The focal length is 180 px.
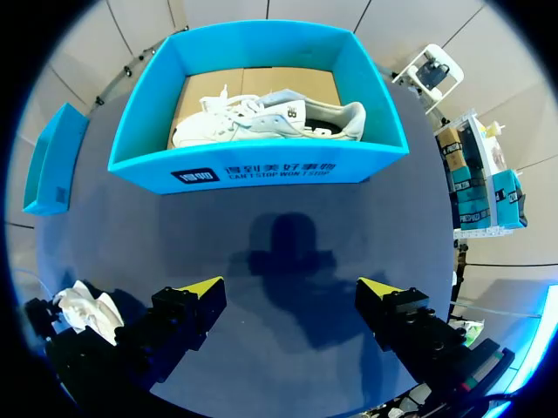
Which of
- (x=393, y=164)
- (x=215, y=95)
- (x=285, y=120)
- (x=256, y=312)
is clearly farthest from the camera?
(x=393, y=164)

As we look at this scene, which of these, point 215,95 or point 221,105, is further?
point 215,95

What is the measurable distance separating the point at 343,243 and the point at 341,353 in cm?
23.1

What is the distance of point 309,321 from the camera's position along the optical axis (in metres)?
0.280

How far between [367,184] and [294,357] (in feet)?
1.177

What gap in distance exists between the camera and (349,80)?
0.280 meters

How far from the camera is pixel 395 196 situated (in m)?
0.333

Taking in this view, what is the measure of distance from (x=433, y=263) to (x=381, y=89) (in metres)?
0.392

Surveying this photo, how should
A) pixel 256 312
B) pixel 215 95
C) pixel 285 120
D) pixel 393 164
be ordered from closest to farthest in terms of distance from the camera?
1. pixel 285 120
2. pixel 256 312
3. pixel 215 95
4. pixel 393 164

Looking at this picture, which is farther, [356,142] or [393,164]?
[393,164]

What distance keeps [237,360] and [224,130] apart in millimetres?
386

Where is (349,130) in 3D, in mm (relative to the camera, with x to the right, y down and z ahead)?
(73, -106, 207)

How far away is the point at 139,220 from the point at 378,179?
18.53 inches

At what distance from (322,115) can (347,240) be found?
212 mm

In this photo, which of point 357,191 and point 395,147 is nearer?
point 395,147

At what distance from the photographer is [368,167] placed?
240 millimetres

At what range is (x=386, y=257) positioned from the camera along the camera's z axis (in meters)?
0.314

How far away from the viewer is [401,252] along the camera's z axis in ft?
1.052

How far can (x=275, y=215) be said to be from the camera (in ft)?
0.964

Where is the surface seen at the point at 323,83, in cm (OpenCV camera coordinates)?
(7.1, -29.7, 33.6)

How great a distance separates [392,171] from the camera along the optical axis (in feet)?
1.114

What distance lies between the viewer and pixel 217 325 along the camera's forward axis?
25.7 cm

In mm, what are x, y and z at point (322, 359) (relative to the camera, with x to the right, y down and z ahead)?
(60, 284, 273)
